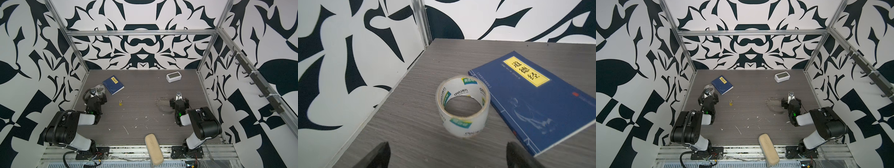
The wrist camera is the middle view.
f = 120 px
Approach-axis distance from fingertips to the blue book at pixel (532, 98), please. ~11.3cm
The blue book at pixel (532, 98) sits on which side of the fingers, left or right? right
